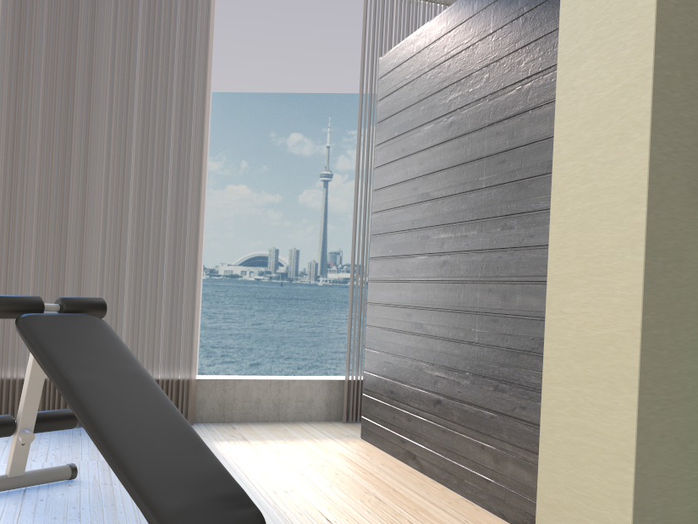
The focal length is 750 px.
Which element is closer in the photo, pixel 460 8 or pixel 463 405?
pixel 463 405

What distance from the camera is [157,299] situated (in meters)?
4.28

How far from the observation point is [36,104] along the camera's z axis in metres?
4.12

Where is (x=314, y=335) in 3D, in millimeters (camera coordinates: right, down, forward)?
(-1574, 3353, 34111)

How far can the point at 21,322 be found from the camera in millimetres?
2572

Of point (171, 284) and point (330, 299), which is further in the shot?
point (330, 299)

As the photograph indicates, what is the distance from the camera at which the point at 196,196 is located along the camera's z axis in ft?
14.4

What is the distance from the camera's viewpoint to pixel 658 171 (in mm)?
896

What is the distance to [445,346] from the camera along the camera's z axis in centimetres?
327

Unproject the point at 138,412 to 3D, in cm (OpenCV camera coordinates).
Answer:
(-67, 48, 241)

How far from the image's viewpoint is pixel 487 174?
3.02 m

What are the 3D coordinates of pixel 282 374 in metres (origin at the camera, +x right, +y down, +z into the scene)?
(-3.05, 5.15, 34.29)

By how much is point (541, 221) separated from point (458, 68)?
39.6 inches

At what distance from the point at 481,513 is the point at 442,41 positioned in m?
2.10

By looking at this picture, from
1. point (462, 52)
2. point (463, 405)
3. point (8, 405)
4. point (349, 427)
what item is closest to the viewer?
point (463, 405)

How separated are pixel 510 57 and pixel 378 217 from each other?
141 cm

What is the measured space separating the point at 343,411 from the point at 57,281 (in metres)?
1.83

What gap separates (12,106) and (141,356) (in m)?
1.51

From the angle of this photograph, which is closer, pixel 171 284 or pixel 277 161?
pixel 171 284

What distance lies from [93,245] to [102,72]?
0.96 metres

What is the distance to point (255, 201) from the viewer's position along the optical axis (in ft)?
115

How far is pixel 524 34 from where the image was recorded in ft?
9.26

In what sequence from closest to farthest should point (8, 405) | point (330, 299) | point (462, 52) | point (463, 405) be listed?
point (463, 405)
point (462, 52)
point (8, 405)
point (330, 299)
